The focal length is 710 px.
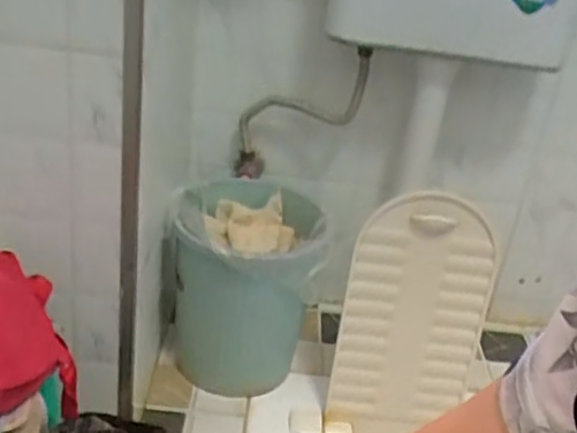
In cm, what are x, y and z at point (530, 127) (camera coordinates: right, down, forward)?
(40.7, -15.0, 117.9)

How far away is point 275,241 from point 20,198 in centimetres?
44.4

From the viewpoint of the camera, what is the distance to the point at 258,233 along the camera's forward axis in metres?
1.153

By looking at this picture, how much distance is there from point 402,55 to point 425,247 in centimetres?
30.4

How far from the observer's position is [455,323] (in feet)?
3.419

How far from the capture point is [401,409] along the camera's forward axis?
108.9 centimetres

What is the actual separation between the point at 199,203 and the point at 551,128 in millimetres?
607

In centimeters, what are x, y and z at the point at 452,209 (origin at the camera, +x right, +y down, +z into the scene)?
(22.8, -1.0, 97.9)

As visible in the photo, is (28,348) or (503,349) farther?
(503,349)

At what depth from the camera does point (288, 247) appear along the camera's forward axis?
1.108m

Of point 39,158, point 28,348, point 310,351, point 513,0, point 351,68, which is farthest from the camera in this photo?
point 310,351

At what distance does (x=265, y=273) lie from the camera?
3.325ft

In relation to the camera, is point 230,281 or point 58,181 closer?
point 58,181

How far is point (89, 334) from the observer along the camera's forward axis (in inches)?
36.08

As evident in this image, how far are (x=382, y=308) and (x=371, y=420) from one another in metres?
0.191

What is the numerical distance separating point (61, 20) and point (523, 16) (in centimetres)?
66.9

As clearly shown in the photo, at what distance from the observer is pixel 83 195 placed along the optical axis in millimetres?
811

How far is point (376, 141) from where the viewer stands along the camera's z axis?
3.912 ft

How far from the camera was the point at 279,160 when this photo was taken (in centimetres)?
124.5

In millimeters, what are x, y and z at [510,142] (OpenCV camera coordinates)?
(378, -126, 1191)

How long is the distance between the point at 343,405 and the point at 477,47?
22.64 inches

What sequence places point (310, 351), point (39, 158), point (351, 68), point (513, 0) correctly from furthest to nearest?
point (310, 351)
point (351, 68)
point (513, 0)
point (39, 158)

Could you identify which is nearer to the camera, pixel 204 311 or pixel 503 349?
pixel 204 311
